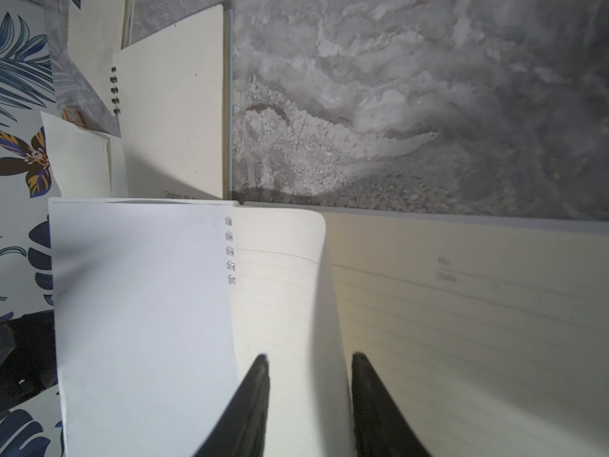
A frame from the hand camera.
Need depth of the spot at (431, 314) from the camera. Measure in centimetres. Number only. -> 10.8
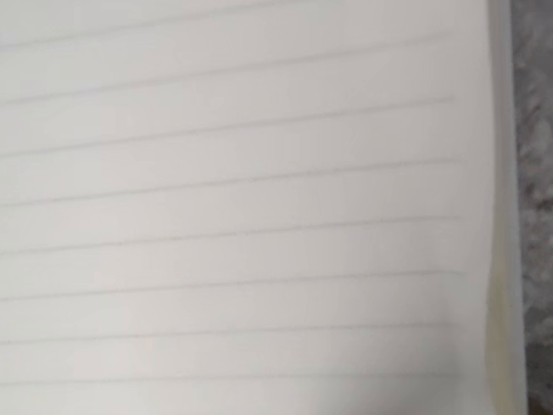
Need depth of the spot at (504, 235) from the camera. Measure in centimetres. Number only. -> 8.4
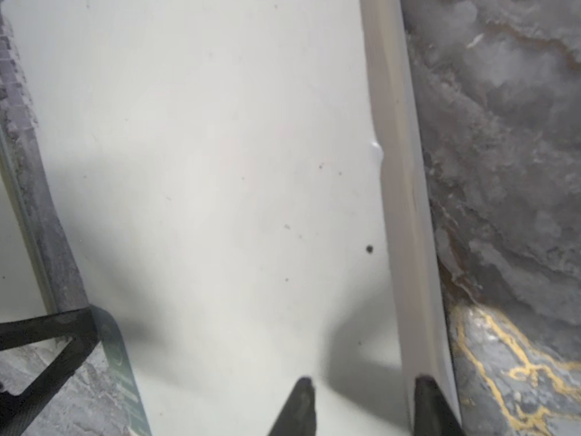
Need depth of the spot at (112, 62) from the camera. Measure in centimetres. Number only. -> 14.9
